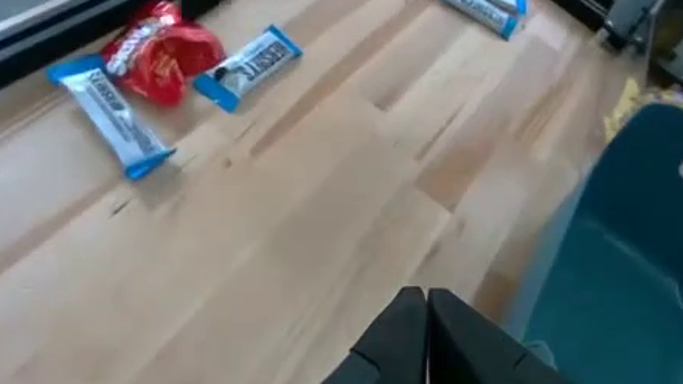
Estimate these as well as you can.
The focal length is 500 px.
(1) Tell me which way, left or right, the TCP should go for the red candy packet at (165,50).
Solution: Left
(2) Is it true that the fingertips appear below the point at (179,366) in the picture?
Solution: No
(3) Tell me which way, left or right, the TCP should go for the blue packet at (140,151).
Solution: Left
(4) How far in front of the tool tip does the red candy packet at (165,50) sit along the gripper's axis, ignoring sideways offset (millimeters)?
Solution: 266 mm
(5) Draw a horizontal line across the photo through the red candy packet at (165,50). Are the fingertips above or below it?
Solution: Below
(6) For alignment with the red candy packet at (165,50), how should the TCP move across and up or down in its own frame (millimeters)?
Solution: 161 mm to the left / 52 mm up
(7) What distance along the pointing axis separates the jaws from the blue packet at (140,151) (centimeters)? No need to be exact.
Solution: 20 cm
